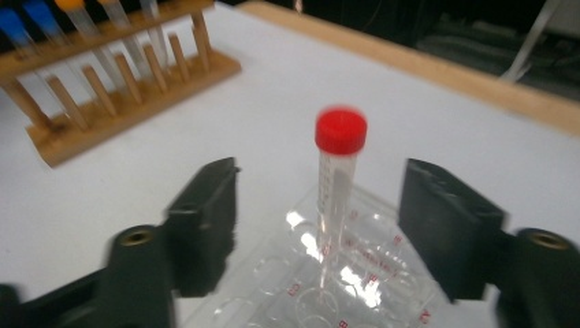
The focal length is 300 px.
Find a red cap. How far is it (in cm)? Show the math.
Position in the image: (341, 123)
Opposite edges: (316, 130), (365, 130)
Apparent size = 365 - 316 = 49 px
Real size ≈ 1.9 cm
Distance = focal length · real size / apparent size = 300 · 1.9 / 49 = 11.6 cm
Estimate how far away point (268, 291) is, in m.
0.20
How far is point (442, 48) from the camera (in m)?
1.70
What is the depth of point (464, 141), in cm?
28.6
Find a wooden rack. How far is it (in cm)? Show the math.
Position in the image: (64, 133)
Opposite edges: (25, 112), (204, 22)
Apparent size = √((204 - 25)² + (112 - 22)²) = 200 px
Real size ≈ 21.3 cm
Distance = focal length · real size / apparent size = 300 · 21.3 / 200 = 31.9 cm
